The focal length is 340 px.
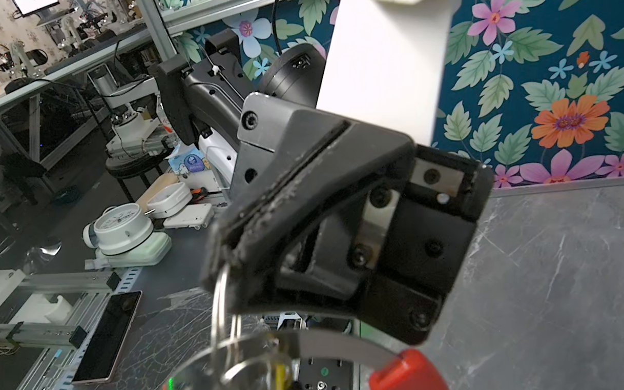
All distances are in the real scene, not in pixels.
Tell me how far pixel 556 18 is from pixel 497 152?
214 millimetres

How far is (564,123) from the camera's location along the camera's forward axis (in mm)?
633

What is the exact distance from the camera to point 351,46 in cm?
13.9

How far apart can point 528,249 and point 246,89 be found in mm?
468

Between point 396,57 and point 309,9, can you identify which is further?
point 309,9

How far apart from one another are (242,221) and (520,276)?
0.55m

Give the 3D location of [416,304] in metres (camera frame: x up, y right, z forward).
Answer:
(-0.039, 0.038, 0.134)

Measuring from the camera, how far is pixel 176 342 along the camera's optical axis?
0.54 metres

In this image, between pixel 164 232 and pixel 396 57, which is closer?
pixel 396 57

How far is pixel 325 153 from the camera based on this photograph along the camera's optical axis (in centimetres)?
10.2

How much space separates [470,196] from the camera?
135 mm

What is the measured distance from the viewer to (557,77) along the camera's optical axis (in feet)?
1.94

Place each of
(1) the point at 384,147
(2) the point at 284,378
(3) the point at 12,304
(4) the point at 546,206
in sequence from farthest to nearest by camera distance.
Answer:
1. (3) the point at 12,304
2. (4) the point at 546,206
3. (1) the point at 384,147
4. (2) the point at 284,378

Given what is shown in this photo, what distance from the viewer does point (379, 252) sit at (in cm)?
12.9

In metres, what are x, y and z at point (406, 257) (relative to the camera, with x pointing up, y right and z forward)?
(-0.023, 0.036, 0.139)

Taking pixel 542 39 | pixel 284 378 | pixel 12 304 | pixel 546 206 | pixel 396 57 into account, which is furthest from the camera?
pixel 12 304

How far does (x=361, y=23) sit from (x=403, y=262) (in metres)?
0.09

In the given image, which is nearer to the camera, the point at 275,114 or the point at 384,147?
the point at 384,147

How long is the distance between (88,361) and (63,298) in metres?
0.18

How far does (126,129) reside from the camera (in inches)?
45.97

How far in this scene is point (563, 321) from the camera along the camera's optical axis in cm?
46.0

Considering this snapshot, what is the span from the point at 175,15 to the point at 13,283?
660 mm

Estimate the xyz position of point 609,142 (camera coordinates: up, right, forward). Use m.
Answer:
(0.081, 0.497, 0.646)
